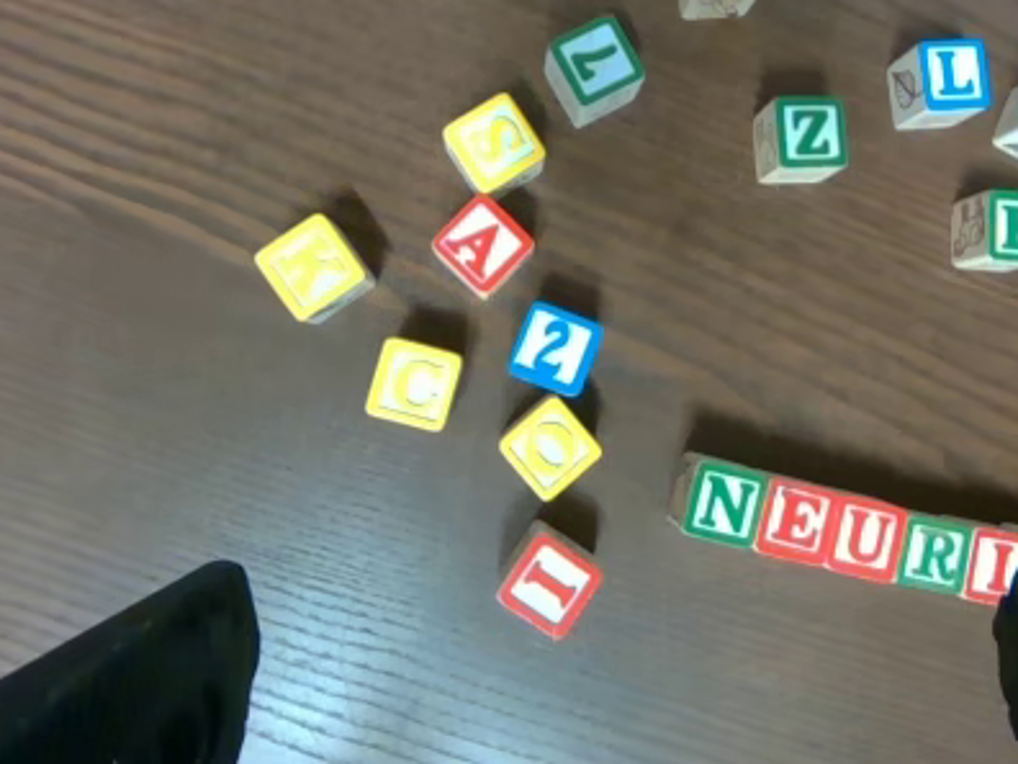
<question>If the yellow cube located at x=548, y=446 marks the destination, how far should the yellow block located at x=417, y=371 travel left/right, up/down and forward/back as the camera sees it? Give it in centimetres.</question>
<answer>4.9 to the right, 2.9 down, 0.6 forward</answer>
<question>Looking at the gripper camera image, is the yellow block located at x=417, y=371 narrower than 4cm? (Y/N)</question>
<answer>Y.</answer>
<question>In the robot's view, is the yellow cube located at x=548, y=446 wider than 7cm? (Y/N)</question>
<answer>N.</answer>
